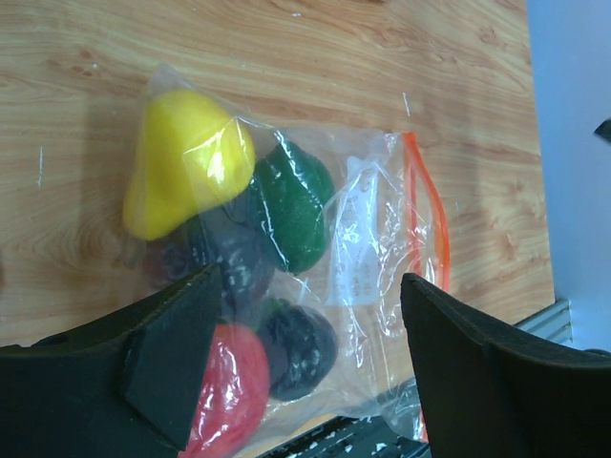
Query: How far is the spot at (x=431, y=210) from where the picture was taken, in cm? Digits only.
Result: 43.2
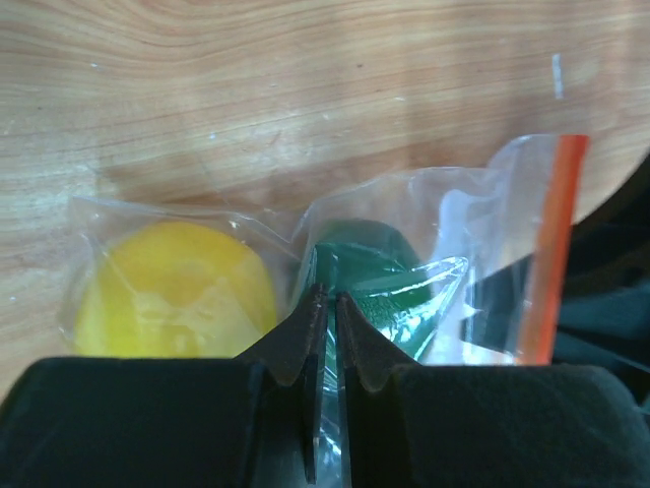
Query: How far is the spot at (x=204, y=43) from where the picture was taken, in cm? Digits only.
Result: 16.1
